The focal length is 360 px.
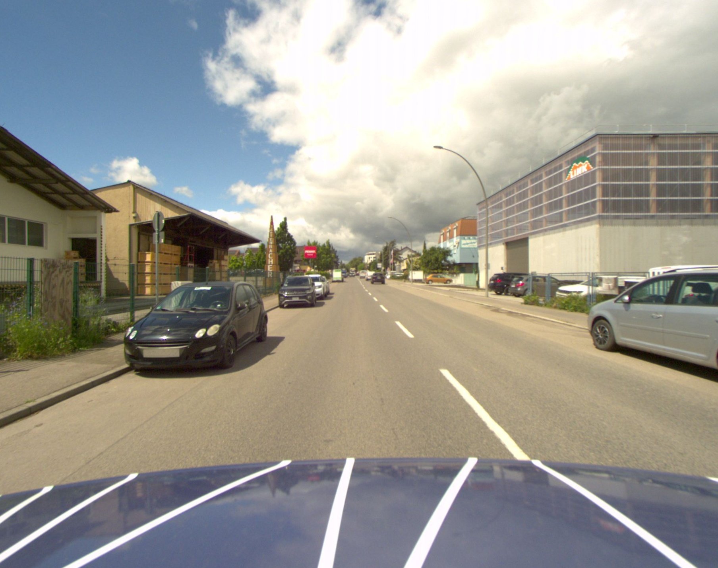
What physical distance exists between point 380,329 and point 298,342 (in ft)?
9.63

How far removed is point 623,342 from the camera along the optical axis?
6717 mm

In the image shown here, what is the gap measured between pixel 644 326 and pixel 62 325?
1094 centimetres

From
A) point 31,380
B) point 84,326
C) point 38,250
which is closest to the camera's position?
point 31,380

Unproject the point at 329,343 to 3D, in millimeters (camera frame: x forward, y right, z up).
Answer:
(8786, -727, -1451)

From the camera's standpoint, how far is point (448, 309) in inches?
684

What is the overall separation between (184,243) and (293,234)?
21486mm

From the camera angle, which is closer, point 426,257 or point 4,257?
point 4,257

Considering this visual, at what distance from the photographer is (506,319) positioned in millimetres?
14072

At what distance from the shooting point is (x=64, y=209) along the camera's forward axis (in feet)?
60.1

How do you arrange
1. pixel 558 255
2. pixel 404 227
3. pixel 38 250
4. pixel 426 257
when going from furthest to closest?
pixel 426 257, pixel 404 227, pixel 558 255, pixel 38 250

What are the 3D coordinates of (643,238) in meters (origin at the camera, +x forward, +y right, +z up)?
(28.21, 21.86, 3.51)

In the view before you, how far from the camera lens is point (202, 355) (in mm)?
5472

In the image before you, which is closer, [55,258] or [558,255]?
[55,258]

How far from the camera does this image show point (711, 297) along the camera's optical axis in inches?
215

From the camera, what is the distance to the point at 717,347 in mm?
5014

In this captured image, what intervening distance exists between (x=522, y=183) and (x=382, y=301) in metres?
27.8

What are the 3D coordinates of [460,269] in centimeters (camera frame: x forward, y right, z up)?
(7061, 1968, 288)

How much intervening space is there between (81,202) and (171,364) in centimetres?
1765

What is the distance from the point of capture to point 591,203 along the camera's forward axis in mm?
29061

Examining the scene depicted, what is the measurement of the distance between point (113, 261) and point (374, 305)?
56.3ft

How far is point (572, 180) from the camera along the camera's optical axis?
3145 cm

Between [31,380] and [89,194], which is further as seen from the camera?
[89,194]
